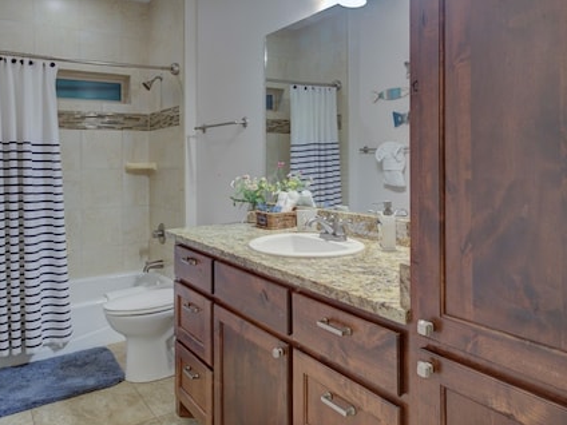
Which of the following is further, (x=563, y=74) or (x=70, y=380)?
(x=70, y=380)

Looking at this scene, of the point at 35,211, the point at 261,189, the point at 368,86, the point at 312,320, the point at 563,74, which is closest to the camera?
the point at 563,74

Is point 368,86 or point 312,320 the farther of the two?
point 368,86

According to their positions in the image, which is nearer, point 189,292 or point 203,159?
point 189,292

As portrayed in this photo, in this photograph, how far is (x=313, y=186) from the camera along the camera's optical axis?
225 cm

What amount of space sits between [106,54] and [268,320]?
9.54 ft

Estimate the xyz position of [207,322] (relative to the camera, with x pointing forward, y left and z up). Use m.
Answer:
(1.81, 0.29, -0.43)

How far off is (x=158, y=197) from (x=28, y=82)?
116 cm

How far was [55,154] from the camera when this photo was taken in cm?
292

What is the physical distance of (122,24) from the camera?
3576 millimetres

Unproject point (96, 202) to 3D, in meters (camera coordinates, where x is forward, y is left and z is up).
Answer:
(3.55, 1.42, 0.07)

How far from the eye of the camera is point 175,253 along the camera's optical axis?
207 centimetres

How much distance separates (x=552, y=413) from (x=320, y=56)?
175 centimetres

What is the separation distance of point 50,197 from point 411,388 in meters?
2.62

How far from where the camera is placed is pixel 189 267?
194 centimetres

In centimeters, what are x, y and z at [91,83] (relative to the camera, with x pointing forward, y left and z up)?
(359, 147, 99)

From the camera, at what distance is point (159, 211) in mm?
3566

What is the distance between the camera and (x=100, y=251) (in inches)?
141

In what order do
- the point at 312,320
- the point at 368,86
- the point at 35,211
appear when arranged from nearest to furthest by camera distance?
the point at 312,320
the point at 368,86
the point at 35,211

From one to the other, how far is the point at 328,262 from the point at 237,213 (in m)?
1.35

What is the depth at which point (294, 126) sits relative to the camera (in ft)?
7.55

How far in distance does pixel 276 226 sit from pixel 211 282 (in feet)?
1.75

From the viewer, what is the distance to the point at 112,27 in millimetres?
3543
